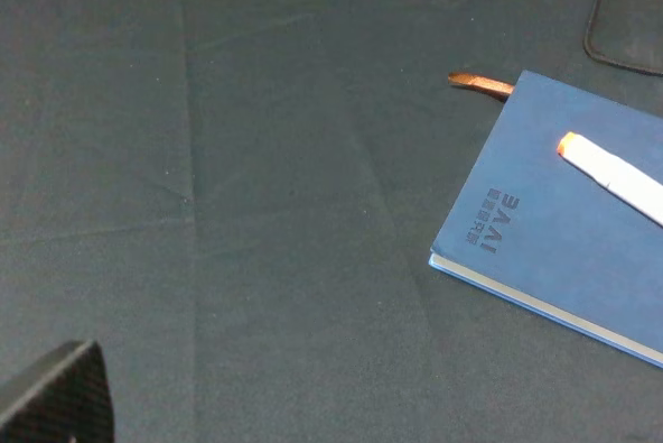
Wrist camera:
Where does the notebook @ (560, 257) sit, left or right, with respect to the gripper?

The answer is right.

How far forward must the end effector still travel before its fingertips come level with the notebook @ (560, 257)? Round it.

Something like 23 centimetres.

